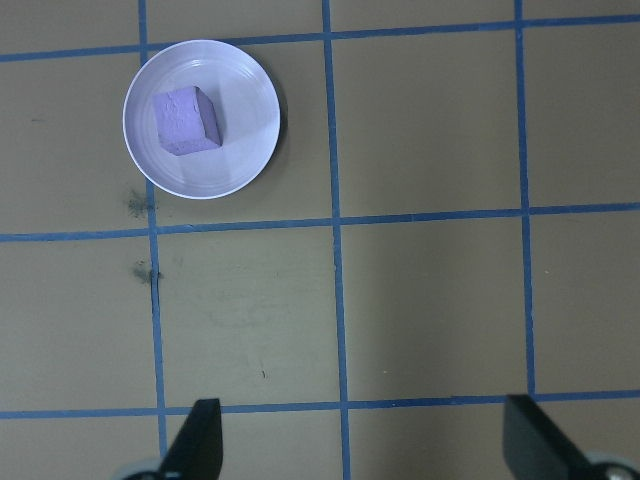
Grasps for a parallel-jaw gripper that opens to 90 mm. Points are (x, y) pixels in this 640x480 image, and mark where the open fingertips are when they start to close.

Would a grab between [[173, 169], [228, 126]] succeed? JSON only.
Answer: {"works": false, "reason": "slips"}

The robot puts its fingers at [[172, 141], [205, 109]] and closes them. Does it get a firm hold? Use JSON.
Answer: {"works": false, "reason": "too_narrow"}

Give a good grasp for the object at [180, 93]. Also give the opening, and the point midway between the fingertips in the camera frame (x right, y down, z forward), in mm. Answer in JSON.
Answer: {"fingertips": [[155, 123], [220, 119]], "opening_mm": 82, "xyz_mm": [-170, -142, 568]}

